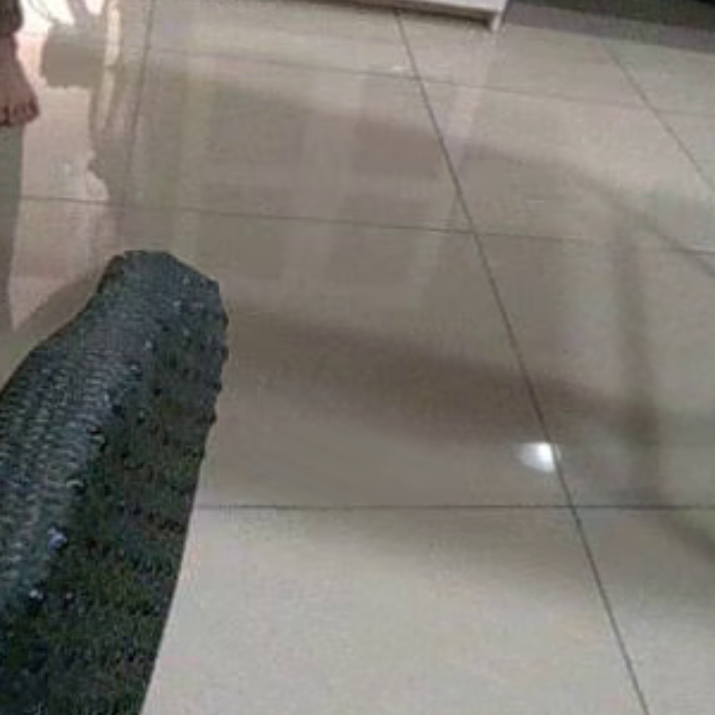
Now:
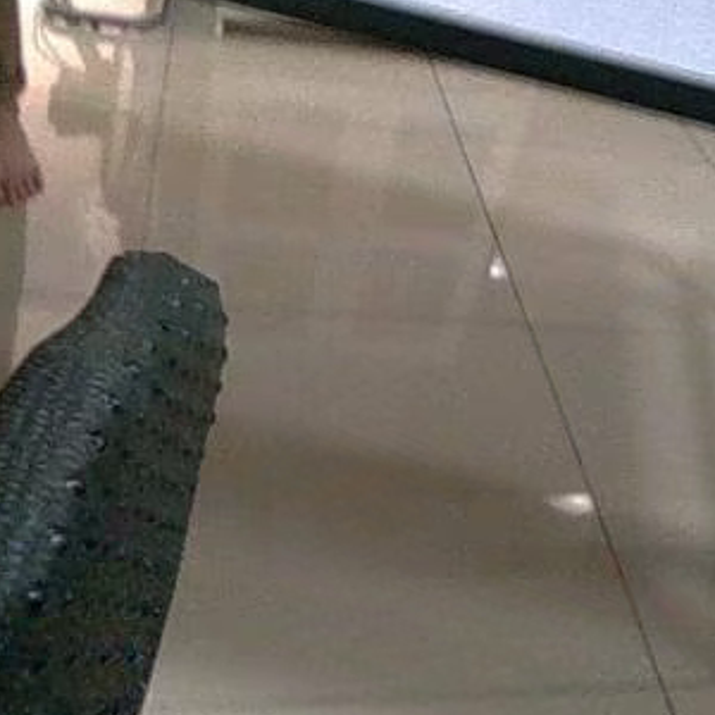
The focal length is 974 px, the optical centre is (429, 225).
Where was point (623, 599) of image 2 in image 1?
[545, 444]
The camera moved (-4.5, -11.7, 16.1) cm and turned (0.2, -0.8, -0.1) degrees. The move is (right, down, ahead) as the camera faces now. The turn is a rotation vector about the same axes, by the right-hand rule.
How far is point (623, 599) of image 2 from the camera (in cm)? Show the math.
Match in image 1: (545, 444)
Lens distortion: small
With the camera's turn undone = (545, 444) rotated by (-0.2, 0.8, 0.1) degrees = (559, 448)
Shift in y = 448 - 599 = -151 px
Pixels from centre = 448 - 225 = 223 px
Depth = (focal length * move down - pixels from centre * move ahead) / shift = (974 * (-11.7) - 223 * 16.1) / (-151) = (-11395.8 - 3590.3) / (-151) = -14986.1 / (-151) = 99.2 cm
